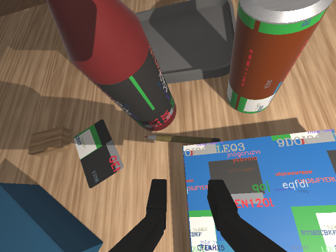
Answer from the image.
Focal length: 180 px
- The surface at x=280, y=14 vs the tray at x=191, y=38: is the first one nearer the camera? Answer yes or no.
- yes
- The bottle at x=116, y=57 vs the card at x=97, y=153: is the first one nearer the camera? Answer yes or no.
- yes
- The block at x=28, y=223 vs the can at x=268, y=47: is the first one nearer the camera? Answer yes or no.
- no
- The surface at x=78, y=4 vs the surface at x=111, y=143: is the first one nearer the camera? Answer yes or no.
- yes
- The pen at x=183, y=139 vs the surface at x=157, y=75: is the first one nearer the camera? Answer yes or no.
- no
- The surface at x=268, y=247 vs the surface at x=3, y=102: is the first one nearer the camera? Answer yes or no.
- yes
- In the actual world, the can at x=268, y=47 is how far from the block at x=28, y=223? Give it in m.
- 0.262 m
